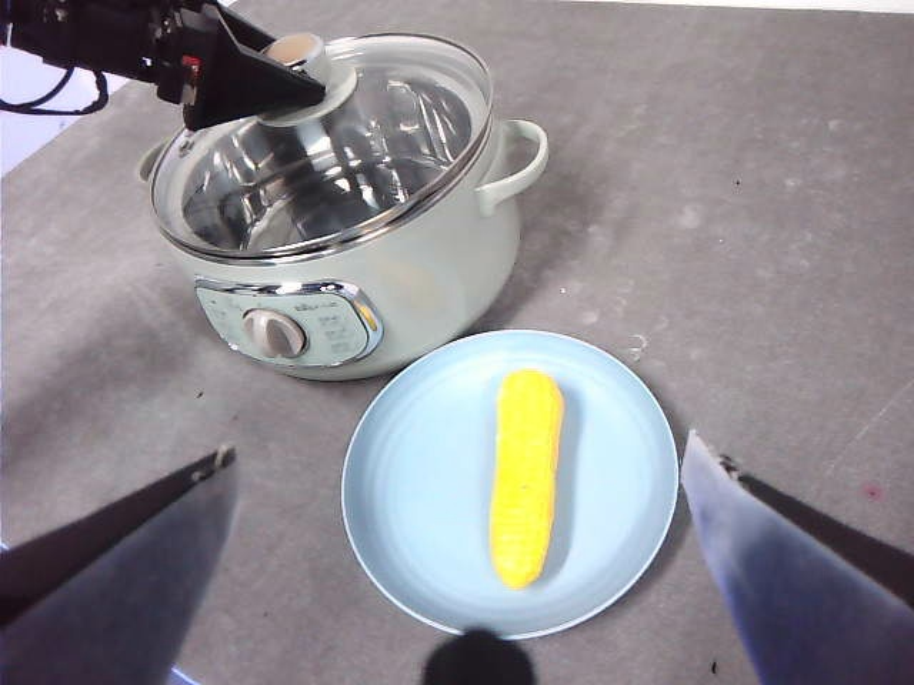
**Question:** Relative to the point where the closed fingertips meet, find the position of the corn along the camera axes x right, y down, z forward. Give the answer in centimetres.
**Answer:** 3.7, 0.8, 25.7

